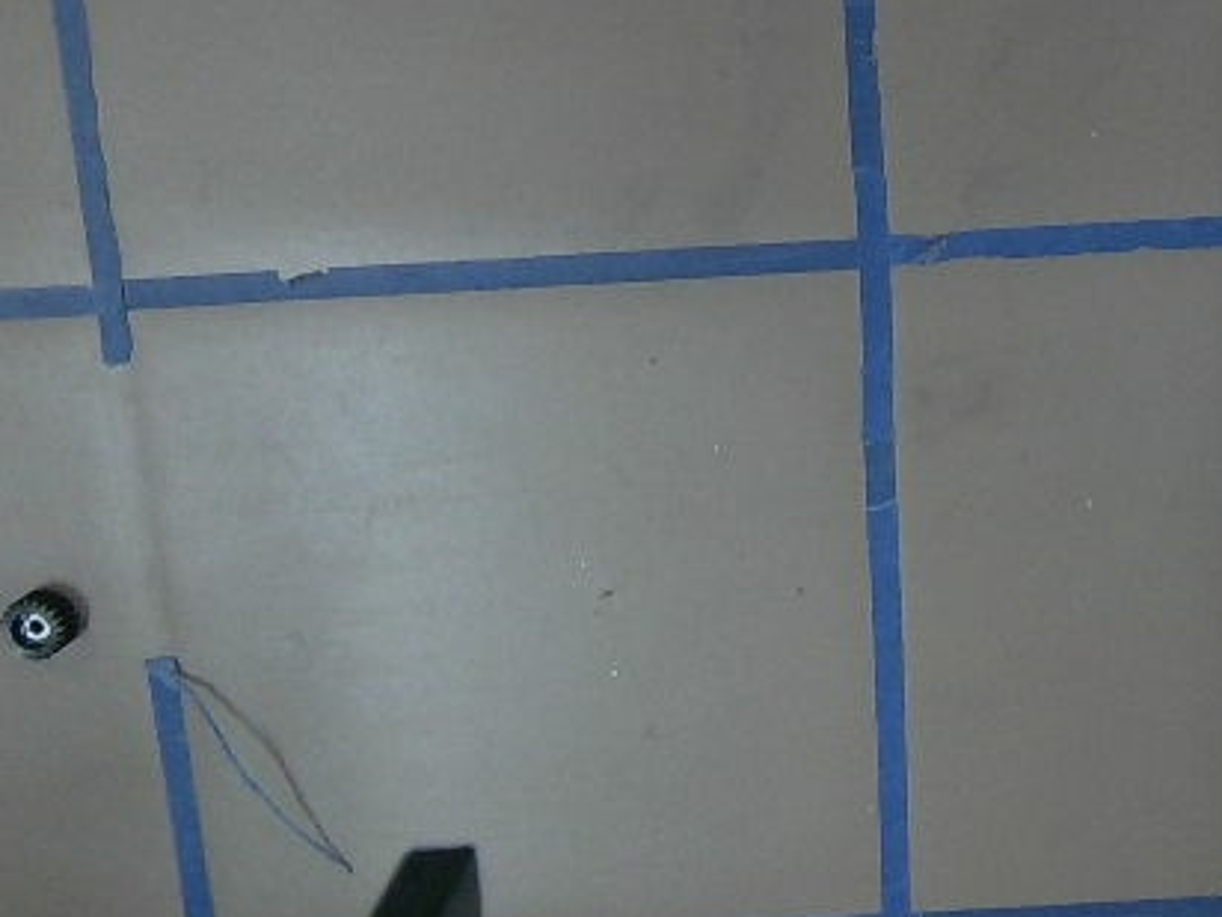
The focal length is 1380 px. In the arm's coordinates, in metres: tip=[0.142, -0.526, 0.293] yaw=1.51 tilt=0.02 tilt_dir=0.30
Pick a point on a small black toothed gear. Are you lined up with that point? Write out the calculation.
Small black toothed gear: pixel (43, 624)
Going straight down, the gripper lands at: (821, 433)
Offset right in the image ≈ -0.261 m
Offset up in the image ≈ -0.057 m
Image right, in the arm's axes = (cos(yaw), sin(yaw)) = (cos(1.51), sin(1.51)) = (0.061, 0.998)
Image up, in the arm's axes = (-sin(yaw), cos(yaw)) = (-0.998, 0.061)
Move = offset right · image right + offset up · image up = -0.261 · (0.061, 0.998) + (-0.057) · (-0.998, 0.061) = (0.041, -0.264) m
Target = tip + move = (0.142, -0.526) + (0.041, -0.264) = (0.183, -0.790) m
Distance to move = √(0.041² + (-0.264)²) = 0.267 m
Lined up (within 0.02 m)? 0.267 ≥ 0.02, so no
